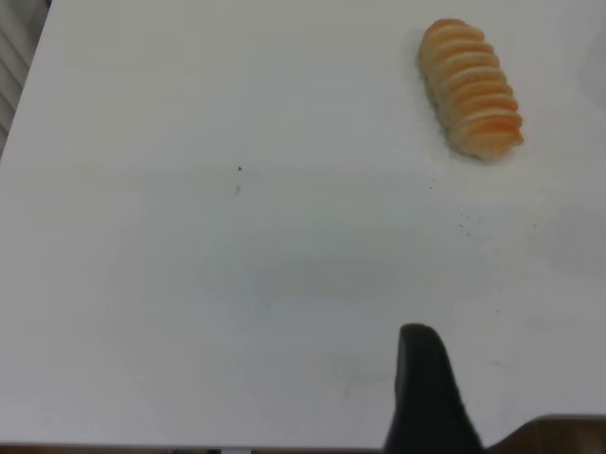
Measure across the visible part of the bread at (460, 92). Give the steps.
True span ≈ 6.5 cm
Endpoints: (433, 105), (503, 73)
Span in pixels = sqrt((503 - 433)^2 + (105 - 73)^2) = 77 px
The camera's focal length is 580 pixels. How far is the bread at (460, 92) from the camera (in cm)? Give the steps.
Distance from the camera = focal length * true span / span in pixels = 580 * 6.5 / 77 = 49.0 cm
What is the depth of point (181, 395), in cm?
41.6
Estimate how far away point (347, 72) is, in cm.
55.1
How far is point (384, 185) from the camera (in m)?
0.493
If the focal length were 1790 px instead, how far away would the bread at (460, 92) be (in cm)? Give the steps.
Distance from the camera = focal length * true span / span in pixels = 1790 * 6.5 / 77 = 151.1 cm
